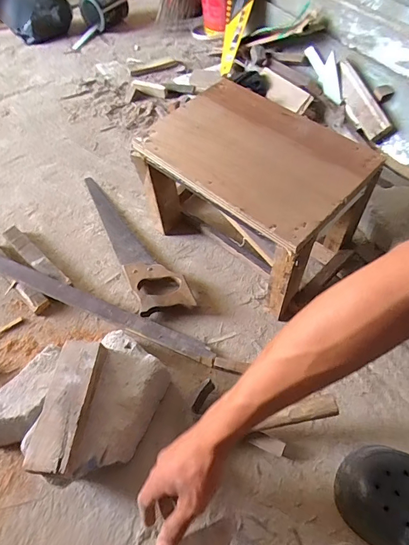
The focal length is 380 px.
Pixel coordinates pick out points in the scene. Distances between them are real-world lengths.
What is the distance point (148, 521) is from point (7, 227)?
62.6cm

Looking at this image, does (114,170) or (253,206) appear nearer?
(253,206)

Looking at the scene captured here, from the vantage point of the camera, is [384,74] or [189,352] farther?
[384,74]

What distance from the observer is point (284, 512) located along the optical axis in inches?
19.55

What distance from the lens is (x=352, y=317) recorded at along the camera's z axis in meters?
0.29

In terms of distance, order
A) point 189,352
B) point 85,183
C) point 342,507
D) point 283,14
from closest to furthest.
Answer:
point 342,507 → point 189,352 → point 85,183 → point 283,14

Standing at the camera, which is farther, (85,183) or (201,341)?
(85,183)

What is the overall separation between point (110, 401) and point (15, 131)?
79.2 cm

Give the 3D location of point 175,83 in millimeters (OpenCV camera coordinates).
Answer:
(-80, -520, 1046)

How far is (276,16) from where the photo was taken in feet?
3.41

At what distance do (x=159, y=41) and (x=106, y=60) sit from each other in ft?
0.59

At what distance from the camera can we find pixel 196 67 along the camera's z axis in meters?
1.10

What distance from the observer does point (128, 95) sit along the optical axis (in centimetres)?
102.9

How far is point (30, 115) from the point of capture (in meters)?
1.02

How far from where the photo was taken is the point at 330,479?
0.51 m

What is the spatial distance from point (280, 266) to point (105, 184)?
19.67 inches

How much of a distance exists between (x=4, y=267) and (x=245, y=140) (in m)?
0.48

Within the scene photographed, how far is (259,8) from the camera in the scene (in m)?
1.06

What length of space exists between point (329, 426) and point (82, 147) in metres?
0.81

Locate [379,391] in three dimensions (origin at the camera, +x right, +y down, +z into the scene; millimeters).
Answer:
(266, 182, 580)

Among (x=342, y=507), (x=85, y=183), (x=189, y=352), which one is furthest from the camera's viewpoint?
(x=85, y=183)

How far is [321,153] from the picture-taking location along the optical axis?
569 mm

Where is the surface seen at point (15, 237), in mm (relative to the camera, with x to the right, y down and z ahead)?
(-371, -69, 749)
